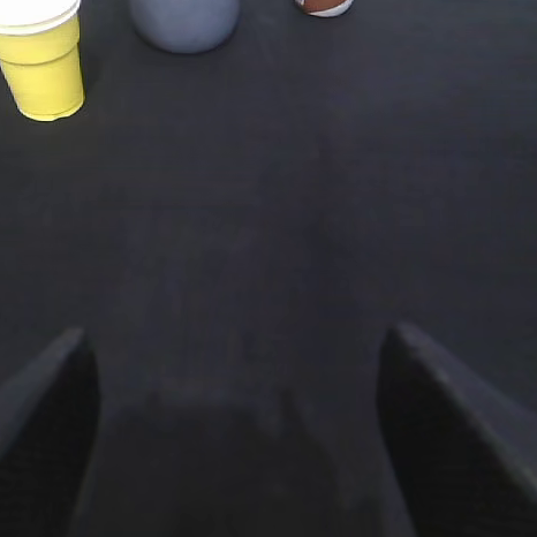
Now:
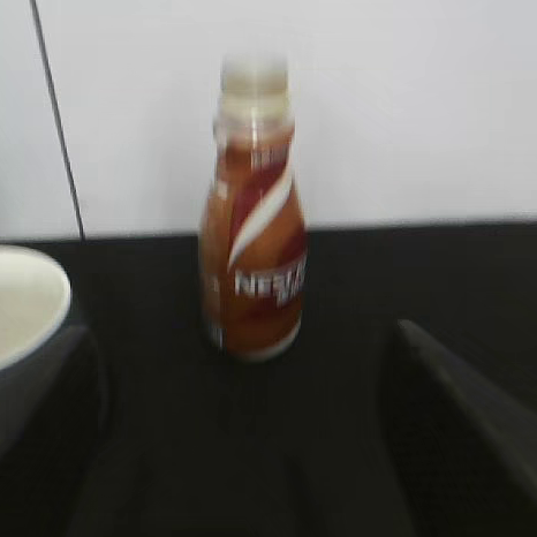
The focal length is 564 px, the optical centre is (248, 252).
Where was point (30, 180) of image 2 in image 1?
out of view
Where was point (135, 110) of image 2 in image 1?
out of view
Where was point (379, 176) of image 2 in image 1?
out of view
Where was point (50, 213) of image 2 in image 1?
out of view
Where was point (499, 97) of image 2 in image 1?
out of view
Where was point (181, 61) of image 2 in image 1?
out of view
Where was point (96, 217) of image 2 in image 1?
out of view
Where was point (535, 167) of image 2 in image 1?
out of view
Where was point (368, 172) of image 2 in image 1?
out of view
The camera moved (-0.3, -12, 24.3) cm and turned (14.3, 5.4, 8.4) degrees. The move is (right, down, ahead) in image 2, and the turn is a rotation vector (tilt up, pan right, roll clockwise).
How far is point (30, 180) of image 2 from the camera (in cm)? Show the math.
Same point in image 1: out of view, so can't triangulate
Depth ≈ 40.9 cm
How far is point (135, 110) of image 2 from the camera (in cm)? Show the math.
Same point in image 1: out of view, so can't triangulate
Depth ≈ 39.1 cm
